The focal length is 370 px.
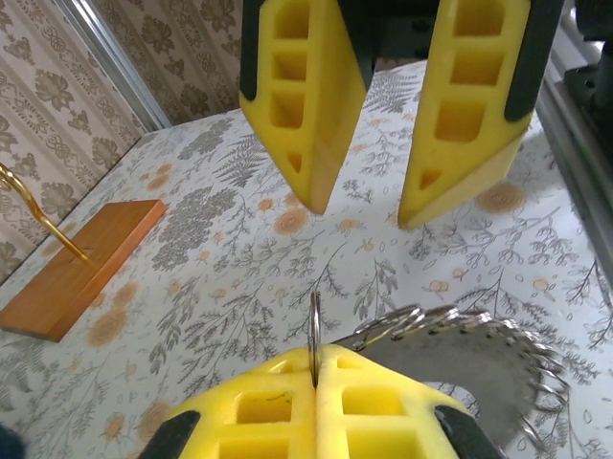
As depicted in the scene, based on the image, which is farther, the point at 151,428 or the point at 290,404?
the point at 151,428

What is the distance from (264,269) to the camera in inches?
14.35

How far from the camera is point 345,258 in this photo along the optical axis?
337 mm

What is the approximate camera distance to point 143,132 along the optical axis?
826 mm

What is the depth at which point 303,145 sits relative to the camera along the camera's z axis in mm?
105

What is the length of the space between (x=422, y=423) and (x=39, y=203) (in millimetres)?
723

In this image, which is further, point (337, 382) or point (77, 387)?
point (77, 387)

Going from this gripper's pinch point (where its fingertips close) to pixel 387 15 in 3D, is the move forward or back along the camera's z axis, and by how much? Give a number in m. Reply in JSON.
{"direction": "forward", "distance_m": 0.038}

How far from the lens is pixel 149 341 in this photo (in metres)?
0.35

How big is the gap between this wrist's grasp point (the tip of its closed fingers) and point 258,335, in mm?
226

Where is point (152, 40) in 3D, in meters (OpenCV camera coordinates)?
(-0.304, -0.368, 0.716)

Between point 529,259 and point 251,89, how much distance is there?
0.25m

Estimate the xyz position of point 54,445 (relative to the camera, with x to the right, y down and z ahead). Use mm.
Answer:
(-207, 175, 300)

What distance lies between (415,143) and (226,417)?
0.244 feet

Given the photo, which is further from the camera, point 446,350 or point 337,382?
point 446,350

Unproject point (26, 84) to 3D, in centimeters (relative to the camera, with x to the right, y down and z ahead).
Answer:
(-46.6, -24.0, 60.7)

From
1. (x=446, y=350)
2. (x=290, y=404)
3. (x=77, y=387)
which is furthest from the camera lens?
(x=77, y=387)

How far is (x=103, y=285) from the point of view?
0.44 meters

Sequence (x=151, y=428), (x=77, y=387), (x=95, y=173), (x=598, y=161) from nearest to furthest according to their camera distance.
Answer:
(x=151, y=428) → (x=598, y=161) → (x=77, y=387) → (x=95, y=173)

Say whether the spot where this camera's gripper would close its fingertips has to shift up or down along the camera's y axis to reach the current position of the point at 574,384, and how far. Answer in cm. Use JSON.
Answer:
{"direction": "down", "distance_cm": 5.2}

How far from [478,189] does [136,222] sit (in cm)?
47.4

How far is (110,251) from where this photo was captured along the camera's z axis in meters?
0.46

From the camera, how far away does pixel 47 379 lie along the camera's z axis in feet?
1.17

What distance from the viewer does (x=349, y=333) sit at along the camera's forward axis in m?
0.28

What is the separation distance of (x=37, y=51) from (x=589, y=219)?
0.82m

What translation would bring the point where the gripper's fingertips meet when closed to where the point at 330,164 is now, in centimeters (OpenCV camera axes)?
(0.5, -5.5, 2.6)

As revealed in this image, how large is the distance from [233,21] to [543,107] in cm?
52.3
